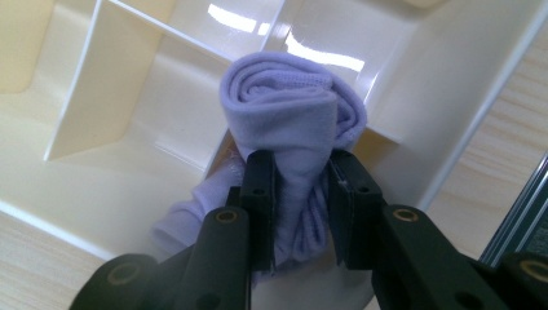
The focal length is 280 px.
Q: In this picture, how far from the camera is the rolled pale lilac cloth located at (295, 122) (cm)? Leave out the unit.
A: 9.0
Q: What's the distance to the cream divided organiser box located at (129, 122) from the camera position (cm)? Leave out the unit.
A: 15.1
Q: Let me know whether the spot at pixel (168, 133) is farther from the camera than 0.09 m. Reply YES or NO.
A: YES
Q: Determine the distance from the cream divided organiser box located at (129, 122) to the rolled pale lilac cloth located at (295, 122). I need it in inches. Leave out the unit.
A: 4.1
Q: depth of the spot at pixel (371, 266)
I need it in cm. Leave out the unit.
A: 7.7
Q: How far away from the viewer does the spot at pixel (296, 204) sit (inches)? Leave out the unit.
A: 3.7
